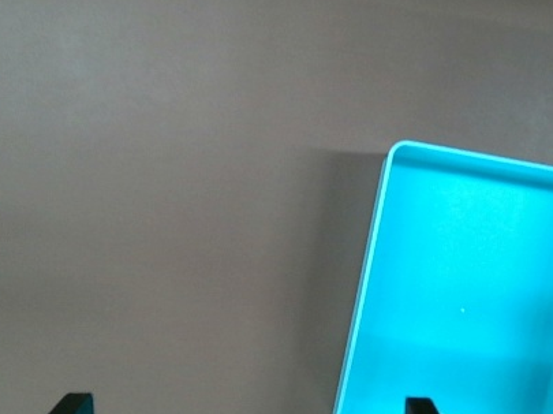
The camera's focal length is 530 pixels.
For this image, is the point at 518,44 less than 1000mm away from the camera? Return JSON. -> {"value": true}
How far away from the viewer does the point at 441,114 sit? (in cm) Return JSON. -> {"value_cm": 52}
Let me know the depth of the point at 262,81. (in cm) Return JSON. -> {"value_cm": 53}
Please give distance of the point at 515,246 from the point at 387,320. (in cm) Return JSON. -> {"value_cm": 15}
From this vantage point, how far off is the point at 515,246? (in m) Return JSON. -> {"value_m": 0.53}
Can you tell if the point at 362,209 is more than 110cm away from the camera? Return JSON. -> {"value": false}
